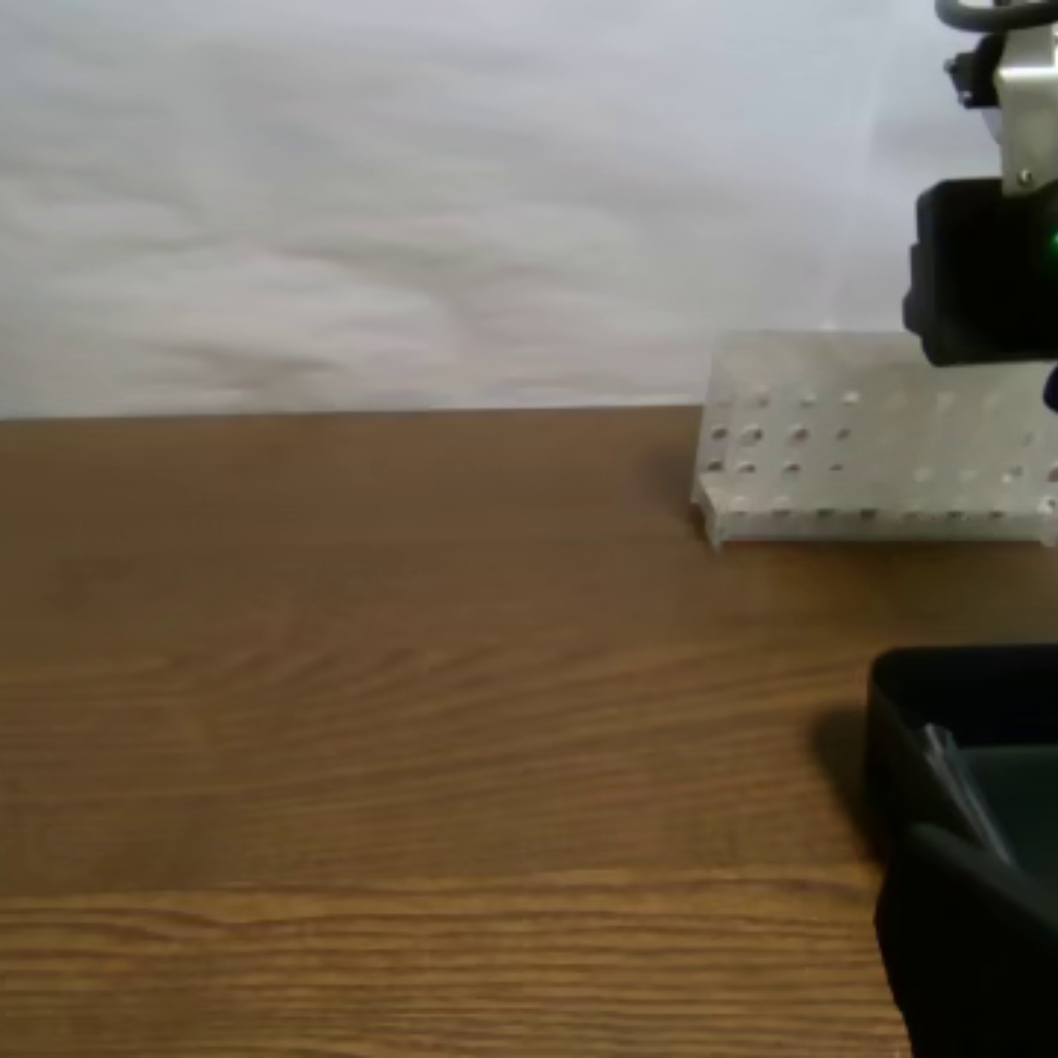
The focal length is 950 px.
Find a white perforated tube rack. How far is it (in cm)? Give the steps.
Position in the image: (871, 445)
Opposite edges: (893, 335), (895, 538)
Span in the image = √((895 - 893)² + (538 - 335)²) = 203 px
True span ≈ 10.4 cm
Distance = focal length · true span / span in the image = 950 · 10.4 / 203 = 48.7 cm
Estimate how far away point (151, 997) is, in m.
0.27
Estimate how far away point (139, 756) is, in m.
0.36
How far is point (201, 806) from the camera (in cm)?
33.9
